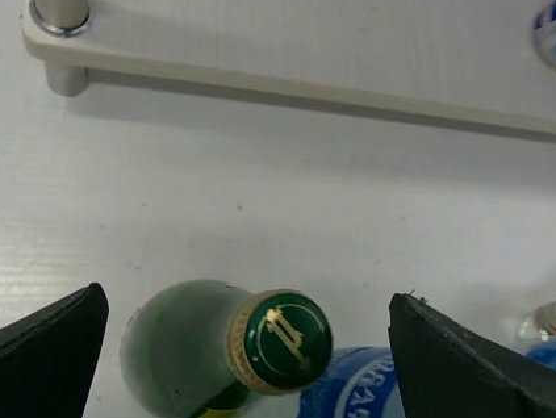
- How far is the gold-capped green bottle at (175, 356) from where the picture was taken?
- Maybe 18.5cm.
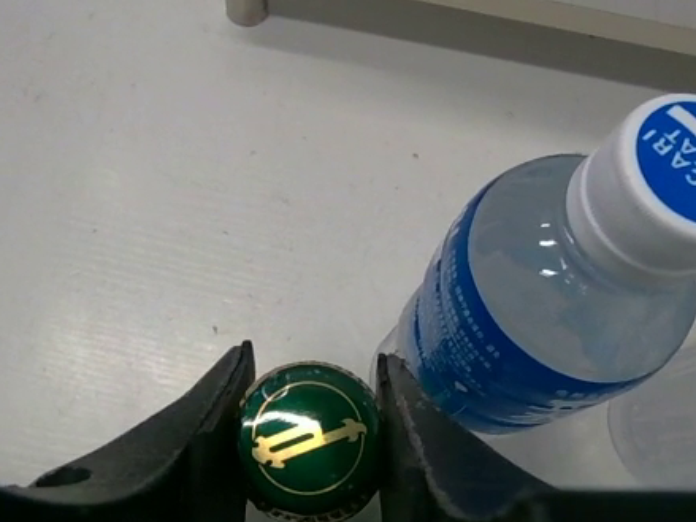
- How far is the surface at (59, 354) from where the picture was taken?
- Maybe 28.5cm.
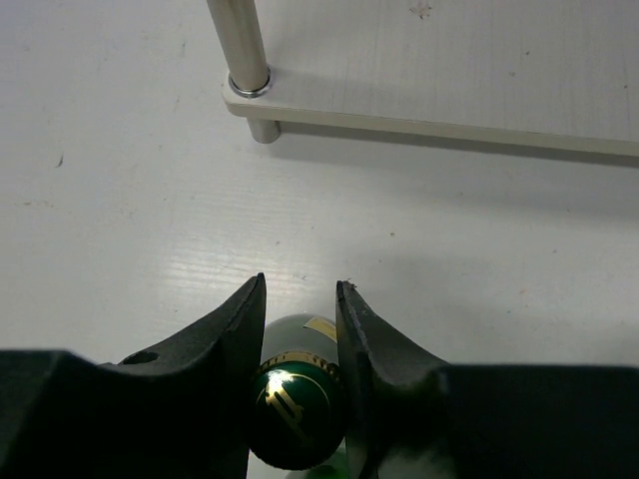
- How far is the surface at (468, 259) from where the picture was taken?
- Maybe 29.4cm.
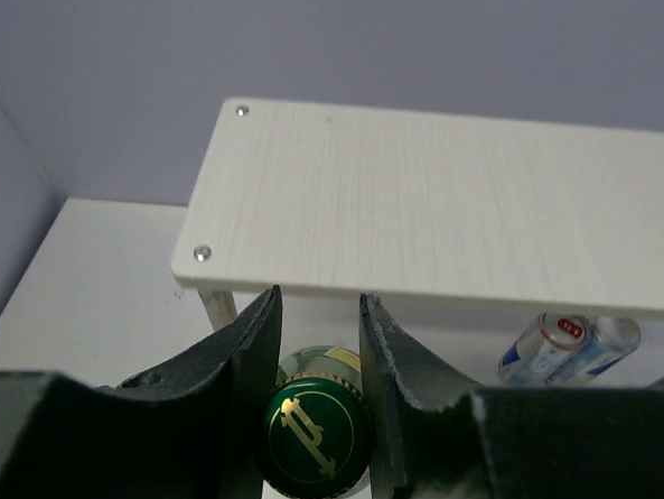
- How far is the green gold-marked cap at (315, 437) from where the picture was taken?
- Maybe 9.3cm.
